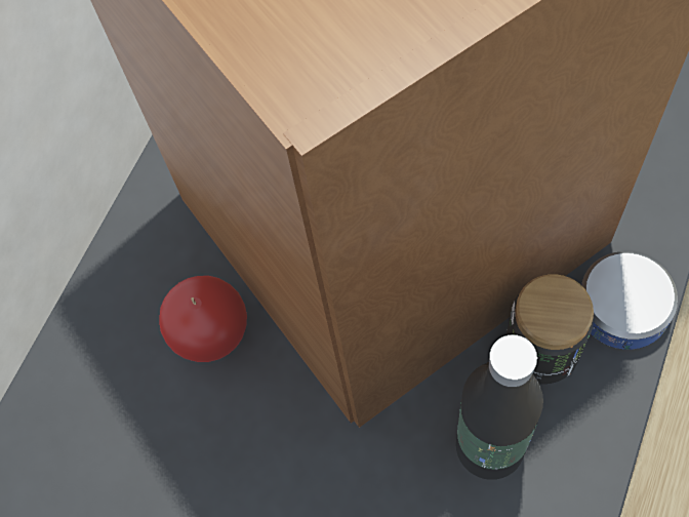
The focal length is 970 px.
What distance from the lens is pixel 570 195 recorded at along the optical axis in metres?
0.730

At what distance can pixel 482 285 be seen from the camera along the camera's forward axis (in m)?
0.765

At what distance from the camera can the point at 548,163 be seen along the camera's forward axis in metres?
0.647

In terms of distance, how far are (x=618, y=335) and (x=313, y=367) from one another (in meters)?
0.269

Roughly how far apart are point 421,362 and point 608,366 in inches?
6.93

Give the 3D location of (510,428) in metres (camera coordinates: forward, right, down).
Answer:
(0.697, 0.119, 0.122)

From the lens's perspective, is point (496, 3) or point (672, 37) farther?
point (672, 37)

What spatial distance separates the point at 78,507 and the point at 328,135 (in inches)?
21.00

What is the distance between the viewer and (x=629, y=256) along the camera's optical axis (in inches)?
34.30

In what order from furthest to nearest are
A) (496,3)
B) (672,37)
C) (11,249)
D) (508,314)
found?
(11,249) → (508,314) → (672,37) → (496,3)

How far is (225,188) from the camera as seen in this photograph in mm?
677

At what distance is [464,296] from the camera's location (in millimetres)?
759

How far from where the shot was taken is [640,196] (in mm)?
935

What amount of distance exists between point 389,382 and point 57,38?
0.651m

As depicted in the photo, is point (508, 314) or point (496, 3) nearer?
point (496, 3)

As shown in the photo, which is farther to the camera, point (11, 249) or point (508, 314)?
point (11, 249)

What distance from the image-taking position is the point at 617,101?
2.097 feet

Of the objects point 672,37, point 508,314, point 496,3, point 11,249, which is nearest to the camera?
point 496,3

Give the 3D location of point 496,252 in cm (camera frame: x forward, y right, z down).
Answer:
(72.4, 11.4, -0.4)

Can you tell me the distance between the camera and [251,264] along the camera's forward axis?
799mm

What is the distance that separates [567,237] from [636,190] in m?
0.167

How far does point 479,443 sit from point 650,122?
0.273 metres

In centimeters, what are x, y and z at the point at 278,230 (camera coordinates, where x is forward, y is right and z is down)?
(59.1, -4.0, -1.7)
